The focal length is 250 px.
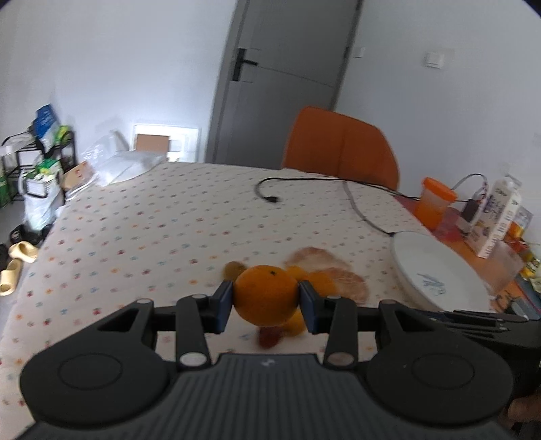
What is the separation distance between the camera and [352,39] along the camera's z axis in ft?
4.626

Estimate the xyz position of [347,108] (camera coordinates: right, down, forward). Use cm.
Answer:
(56.0, -82.6, 157.1)

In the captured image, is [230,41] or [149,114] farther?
[149,114]

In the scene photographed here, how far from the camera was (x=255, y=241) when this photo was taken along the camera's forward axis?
333 millimetres

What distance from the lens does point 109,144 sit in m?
1.250

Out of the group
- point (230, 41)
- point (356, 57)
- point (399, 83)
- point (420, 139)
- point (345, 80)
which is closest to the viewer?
point (420, 139)

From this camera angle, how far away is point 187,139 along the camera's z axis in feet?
5.178

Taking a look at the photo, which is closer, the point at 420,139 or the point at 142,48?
the point at 420,139

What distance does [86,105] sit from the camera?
1226mm

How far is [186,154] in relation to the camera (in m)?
1.626

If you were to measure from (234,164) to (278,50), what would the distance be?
88.5 cm

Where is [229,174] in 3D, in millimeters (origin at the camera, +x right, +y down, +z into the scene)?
(-78, -106, 507)

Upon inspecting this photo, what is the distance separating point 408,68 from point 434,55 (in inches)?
8.19

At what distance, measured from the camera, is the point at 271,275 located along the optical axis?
131mm

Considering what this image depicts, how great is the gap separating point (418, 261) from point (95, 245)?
1.563 ft

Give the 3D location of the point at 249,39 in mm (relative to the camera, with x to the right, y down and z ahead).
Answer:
(-119, -1200, 1295)

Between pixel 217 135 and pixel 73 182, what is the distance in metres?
1.058

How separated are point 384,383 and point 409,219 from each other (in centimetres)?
58.1

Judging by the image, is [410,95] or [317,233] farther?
[410,95]

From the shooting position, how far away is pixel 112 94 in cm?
125.7

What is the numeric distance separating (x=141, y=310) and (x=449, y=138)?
121.4 cm

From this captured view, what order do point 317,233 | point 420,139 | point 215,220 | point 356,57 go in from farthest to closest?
1. point 356,57
2. point 420,139
3. point 317,233
4. point 215,220

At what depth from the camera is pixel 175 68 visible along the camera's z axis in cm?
130.3
